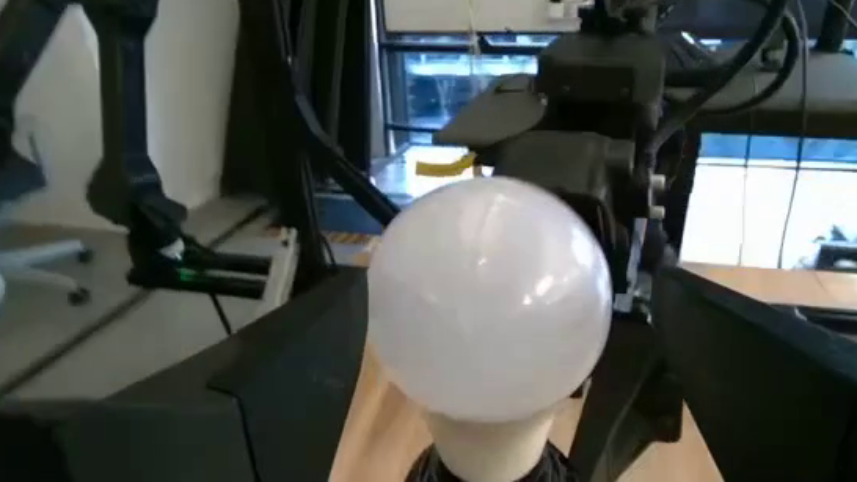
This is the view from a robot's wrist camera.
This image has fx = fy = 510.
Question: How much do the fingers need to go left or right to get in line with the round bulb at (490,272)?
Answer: Just about 5 millimetres left.

